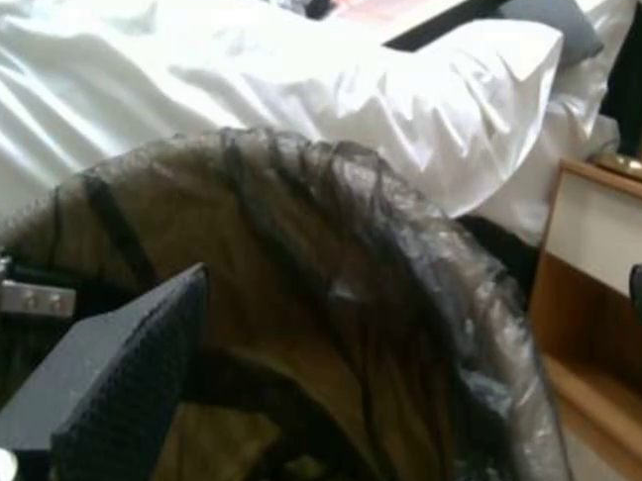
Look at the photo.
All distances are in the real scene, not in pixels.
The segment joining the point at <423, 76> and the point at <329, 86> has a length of eighteen centimetres.
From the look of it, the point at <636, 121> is one hundred sixteen centimetres from the camera.
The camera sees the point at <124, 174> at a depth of twenty-one centimetres.
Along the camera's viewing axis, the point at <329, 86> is seventy-two centimetres out.
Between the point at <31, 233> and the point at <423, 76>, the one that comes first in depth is the point at <31, 233>.
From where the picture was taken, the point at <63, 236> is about twenty-two centimetres away.
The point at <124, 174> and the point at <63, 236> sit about three centimetres from each other.
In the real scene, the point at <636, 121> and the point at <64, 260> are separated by one hundred thirty-three centimetres, point to point.
